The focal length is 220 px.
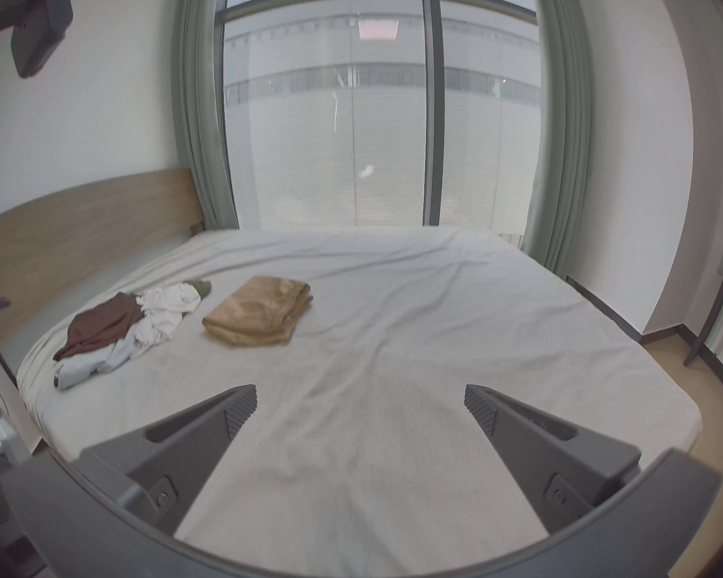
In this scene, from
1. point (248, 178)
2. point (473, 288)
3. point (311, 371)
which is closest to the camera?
point (311, 371)

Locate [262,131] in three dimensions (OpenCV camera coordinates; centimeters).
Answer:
(-67.1, -105.5, 123.7)

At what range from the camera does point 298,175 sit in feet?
4.532

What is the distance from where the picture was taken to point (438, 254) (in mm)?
914

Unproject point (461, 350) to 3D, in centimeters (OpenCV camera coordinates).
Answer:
(20.8, 12.9, 44.3)

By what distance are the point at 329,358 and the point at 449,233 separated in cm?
105.1

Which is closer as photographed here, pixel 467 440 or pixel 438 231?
pixel 467 440

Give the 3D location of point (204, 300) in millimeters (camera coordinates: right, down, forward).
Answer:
(-504, 44, 635)

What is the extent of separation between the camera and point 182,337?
19.14 inches

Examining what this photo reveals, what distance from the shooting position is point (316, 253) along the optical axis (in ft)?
3.114

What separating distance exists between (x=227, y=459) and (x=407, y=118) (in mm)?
1684

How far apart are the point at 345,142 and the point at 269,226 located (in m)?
0.794

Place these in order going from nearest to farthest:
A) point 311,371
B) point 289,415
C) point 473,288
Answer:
point 289,415 → point 311,371 → point 473,288

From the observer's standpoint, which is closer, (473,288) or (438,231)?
(473,288)

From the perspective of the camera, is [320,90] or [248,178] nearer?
[320,90]

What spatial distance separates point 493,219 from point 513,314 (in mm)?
1080

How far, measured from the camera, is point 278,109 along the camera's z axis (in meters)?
1.167

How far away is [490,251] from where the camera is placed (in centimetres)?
95.1

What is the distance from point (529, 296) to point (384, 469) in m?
0.640

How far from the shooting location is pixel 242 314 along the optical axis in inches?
20.56

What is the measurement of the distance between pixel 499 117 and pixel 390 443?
1.659 meters

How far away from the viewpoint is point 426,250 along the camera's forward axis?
954 millimetres

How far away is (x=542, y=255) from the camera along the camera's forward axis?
1288 mm
